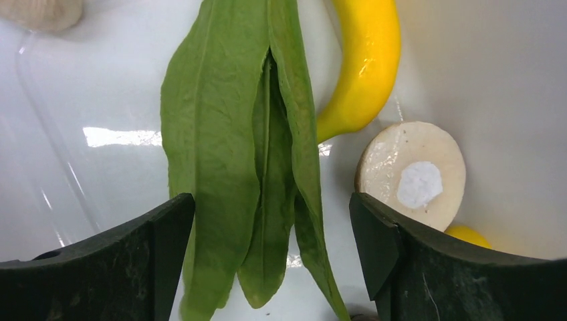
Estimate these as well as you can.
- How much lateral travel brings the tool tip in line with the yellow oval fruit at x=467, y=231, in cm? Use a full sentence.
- With respect to the gripper tips, the lateral displacement of the yellow oval fruit at x=467, y=231 is 12.9 cm right.
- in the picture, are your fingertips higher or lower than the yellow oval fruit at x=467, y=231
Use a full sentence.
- The fingertips are higher in the picture.
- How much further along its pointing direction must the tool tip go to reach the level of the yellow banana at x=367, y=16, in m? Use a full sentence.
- Along the gripper's pointing direction, the yellow banana at x=367, y=16 lies ahead of the fingertips by 0.088 m.
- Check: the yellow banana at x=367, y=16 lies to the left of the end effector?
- no
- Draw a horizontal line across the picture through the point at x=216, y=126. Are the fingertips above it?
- No.
